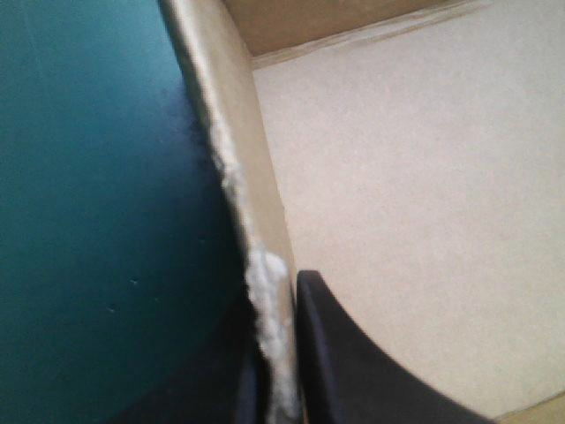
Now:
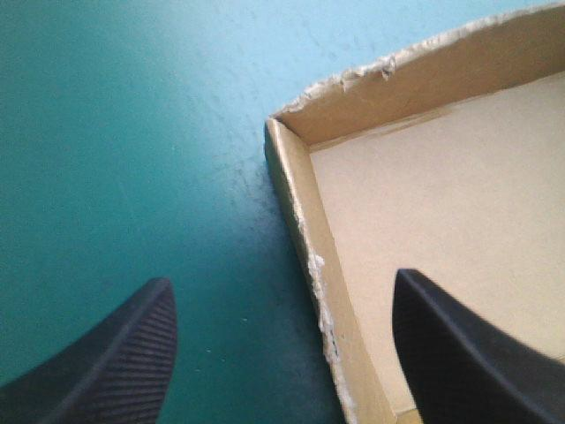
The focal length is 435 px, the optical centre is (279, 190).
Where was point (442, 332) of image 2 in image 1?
on the gripper
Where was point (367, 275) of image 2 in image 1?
[394, 189]
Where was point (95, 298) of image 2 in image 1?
out of view
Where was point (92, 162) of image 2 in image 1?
out of view
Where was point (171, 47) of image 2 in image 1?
out of view
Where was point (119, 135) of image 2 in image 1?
out of view
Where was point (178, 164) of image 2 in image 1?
out of view
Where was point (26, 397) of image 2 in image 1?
on the gripper
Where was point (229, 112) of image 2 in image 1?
out of view
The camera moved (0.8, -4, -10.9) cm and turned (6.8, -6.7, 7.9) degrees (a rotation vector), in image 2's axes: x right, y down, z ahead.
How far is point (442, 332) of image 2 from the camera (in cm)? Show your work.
Same point in image 1: it moves with the camera, so can't triangulate
Depth ≈ 8.8 cm
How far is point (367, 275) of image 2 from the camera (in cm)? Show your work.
Same point in image 1: (394, 189)
Lens distortion: small
Without the rotation = (394, 189) rotated by (-6.8, 6.7, -7.9) degrees = (453, 222)
Parallax in x = 453 − 367 = 86 px
Pixels from centre = 453 − 279 = 174 px
Depth = (focal length × move right − pixels from centre × move ahead) / parallax = (435 × 0.8 − 174 × (-10.9)) / 86 = (348 − (-1896.6)) / 86 = 2244.6 / 86 = 26.1 cm
